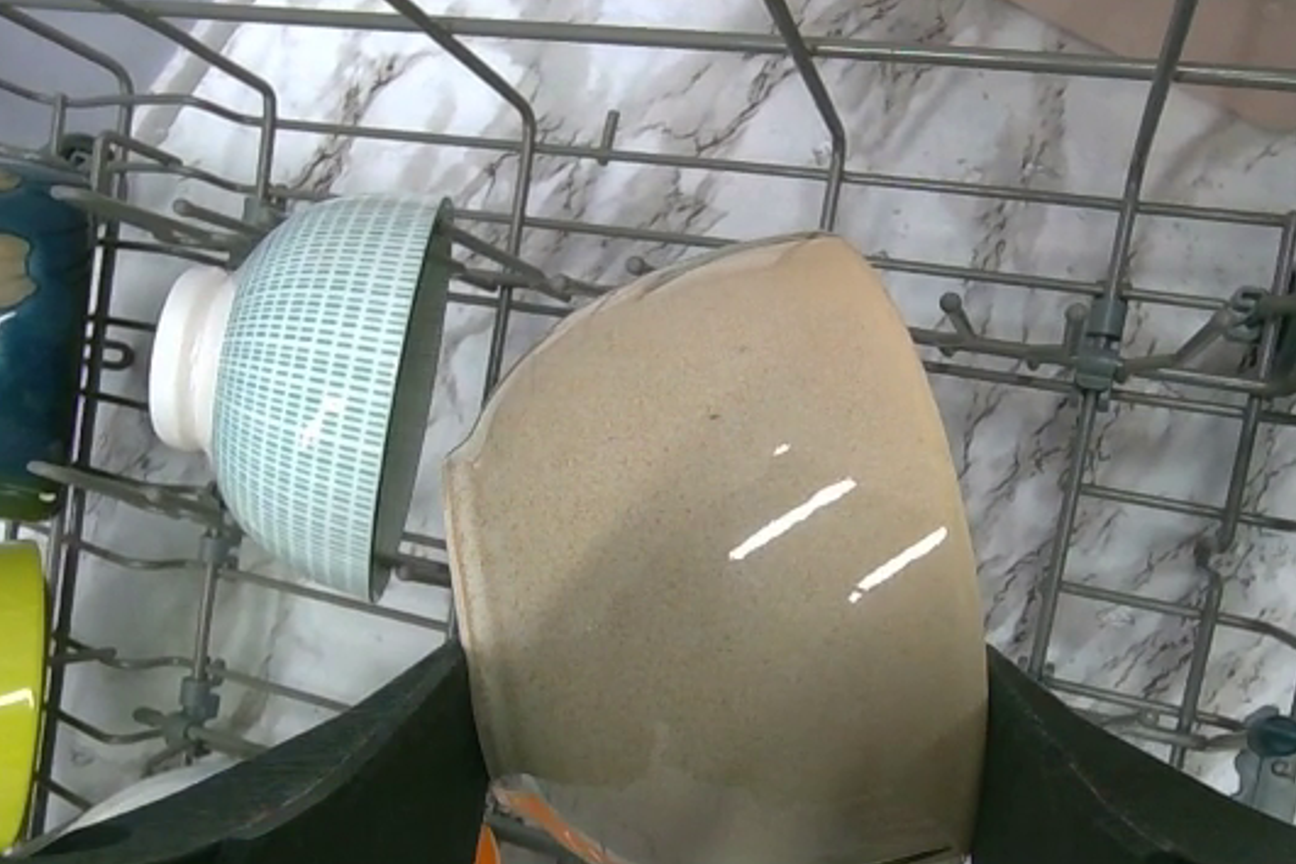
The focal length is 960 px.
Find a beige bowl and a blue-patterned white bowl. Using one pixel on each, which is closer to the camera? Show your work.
Beige bowl: at (711, 555), depth ≈ 12.2 cm
Blue-patterned white bowl: at (294, 364), depth ≈ 21.2 cm
Depths: 12.2 < 21.2
Closer: beige bowl
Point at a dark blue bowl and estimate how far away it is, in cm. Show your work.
Position in the image: (35, 235)
Edge pixels: (37, 167), (37, 518)
Apparent size = 518 - 167 = 351 px
Physical size ≈ 11.4 cm
Depth = focal length * physical size / apparent size = 960 * 11.4 / 351 = 31.2 cm
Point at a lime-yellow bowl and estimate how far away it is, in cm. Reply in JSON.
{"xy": [13, 565], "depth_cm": 33.0}
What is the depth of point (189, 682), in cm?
36.7
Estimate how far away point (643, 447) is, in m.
0.126
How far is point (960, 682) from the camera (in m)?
0.121
